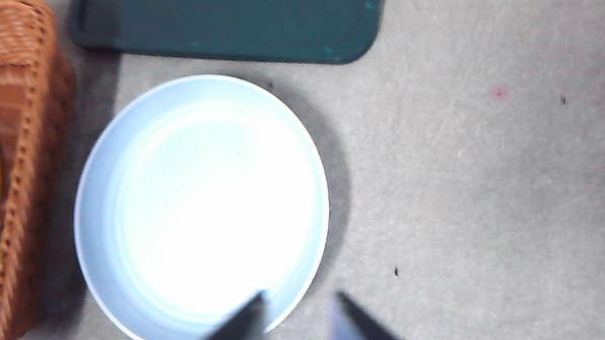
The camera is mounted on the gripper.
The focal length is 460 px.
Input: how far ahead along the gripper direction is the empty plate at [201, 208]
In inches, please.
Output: Around 8.8 inches to go.
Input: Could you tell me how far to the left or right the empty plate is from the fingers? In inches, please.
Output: Looks like 3.0 inches left.
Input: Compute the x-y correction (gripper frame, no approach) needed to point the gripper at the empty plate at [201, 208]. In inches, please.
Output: Shift 3.0 inches left and 2.0 inches down.
